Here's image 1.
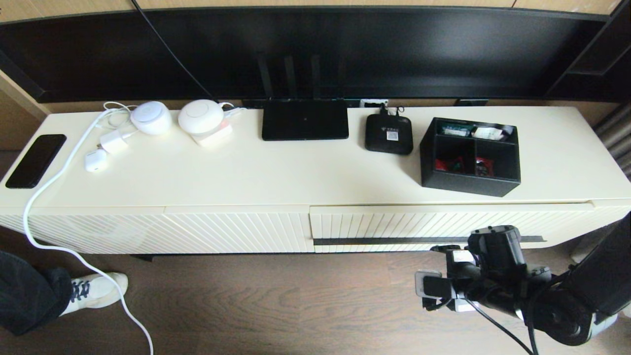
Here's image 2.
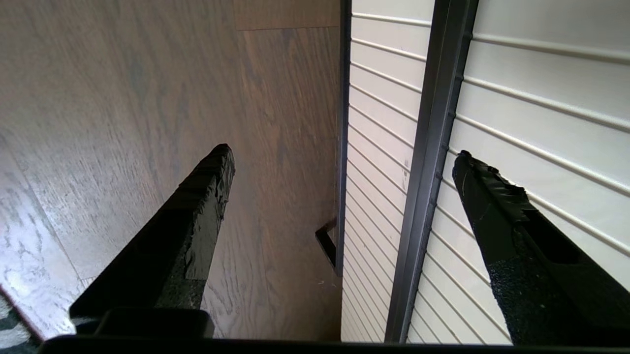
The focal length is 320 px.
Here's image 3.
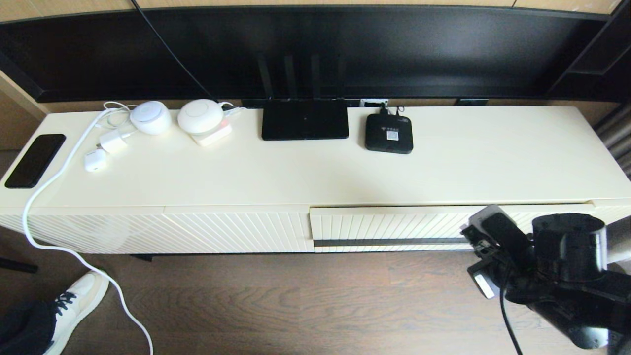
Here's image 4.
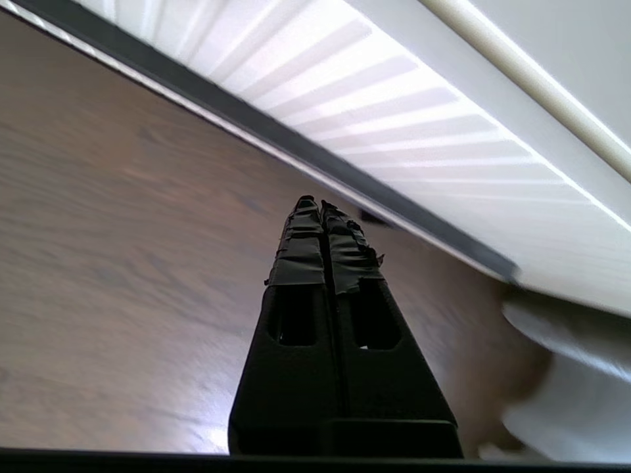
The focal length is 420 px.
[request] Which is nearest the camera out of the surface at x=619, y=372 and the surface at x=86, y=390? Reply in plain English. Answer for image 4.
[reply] The surface at x=86, y=390.
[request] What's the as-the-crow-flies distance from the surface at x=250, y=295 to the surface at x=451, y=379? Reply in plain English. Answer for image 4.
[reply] Looks like 418 millimeters.
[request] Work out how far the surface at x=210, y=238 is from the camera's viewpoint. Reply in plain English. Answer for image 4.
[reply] It's about 550 millimeters away.
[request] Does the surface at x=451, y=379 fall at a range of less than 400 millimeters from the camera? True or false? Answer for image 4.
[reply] false
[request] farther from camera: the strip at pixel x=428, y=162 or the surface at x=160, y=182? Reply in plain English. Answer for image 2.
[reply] It's the surface at x=160, y=182.
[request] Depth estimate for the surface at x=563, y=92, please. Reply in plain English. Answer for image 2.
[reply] Approximately 115 millimeters.
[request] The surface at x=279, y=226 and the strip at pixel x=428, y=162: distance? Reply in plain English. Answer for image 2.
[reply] About 374 millimeters apart.
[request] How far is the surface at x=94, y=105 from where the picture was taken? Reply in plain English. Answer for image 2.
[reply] 353 millimeters, roughly.
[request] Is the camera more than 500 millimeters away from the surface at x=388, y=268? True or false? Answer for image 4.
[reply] true
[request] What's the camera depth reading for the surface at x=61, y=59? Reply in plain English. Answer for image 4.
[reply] Estimated at 452 millimeters.
